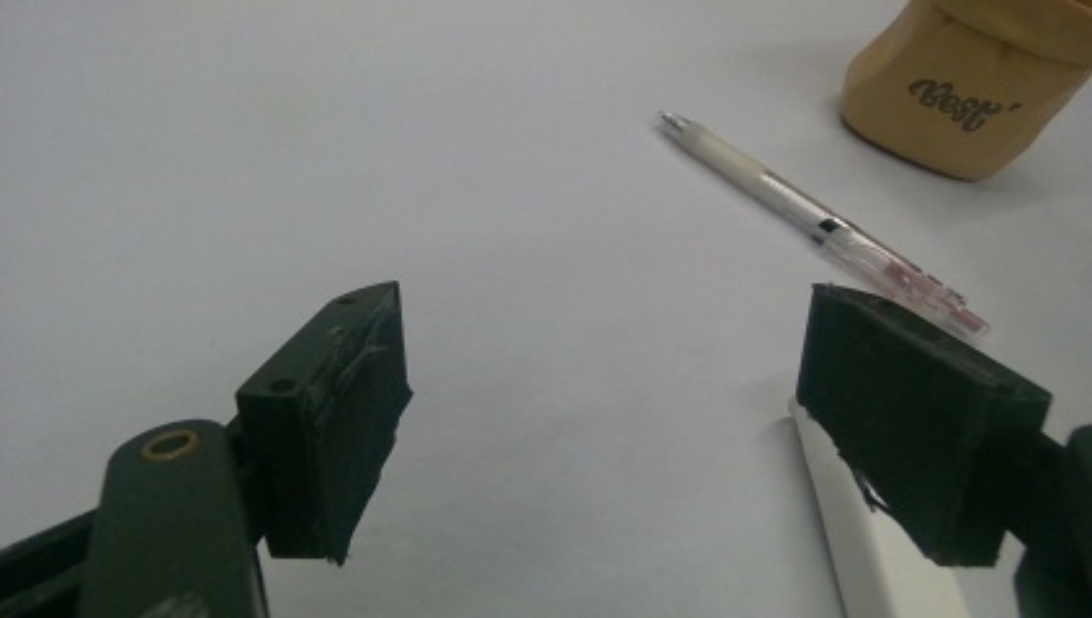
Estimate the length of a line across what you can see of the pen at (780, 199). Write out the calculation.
Actual size ≈ 14.5 cm
Edges: (666, 123), (983, 335)
Size in the image = √((983 − 666)² + (335 − 123)²) = 381 px
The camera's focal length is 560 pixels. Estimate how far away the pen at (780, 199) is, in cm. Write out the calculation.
Distance = focal length × actual size ÷ size in the image = 560 × 14.5 ÷ 381 = 21.3 cm
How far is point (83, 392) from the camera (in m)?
0.145
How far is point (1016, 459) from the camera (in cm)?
6.7
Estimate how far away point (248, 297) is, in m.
0.170
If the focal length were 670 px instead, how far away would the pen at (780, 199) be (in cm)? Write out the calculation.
Distance = focal length × actual size ÷ size in the image = 670 × 14.5 ÷ 381 = 25.5 cm
